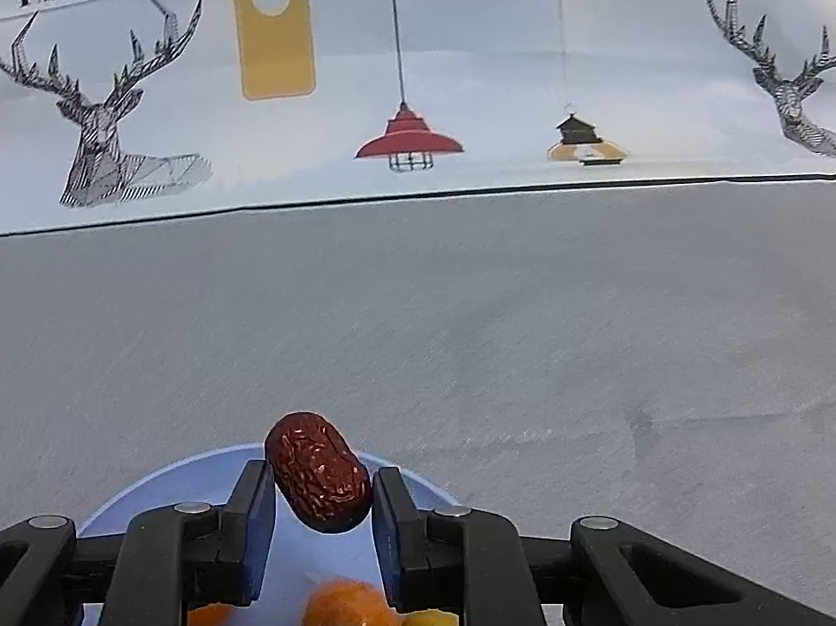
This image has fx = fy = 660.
Taking the wrinkled date as the reference, is the blue plate @ (303, 556) farther or closer from the camera's point of view?
farther
the move from the wrinkled date @ (323, 480) to the orange fruit @ (348, 623) in camera left/right, up/down, forward/back? Give it in cm. Use signs: + is left and up and forward.
-0.8, -7.0, +7.3
Is the wrinkled date less broad than 3 centimeters? Return a boolean.
True
